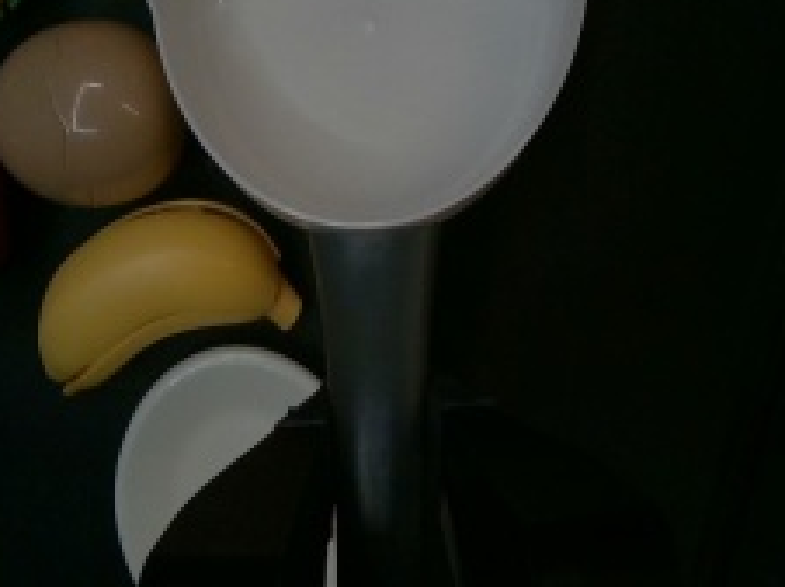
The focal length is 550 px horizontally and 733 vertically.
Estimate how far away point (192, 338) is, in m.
0.201
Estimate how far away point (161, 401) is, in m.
0.194
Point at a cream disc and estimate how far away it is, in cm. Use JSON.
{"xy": [199, 460], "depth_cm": 20.3}
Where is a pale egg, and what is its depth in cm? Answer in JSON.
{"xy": [78, 112], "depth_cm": 16.0}
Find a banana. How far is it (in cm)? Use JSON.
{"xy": [168, 293], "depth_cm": 17.7}
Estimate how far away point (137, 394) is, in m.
0.208
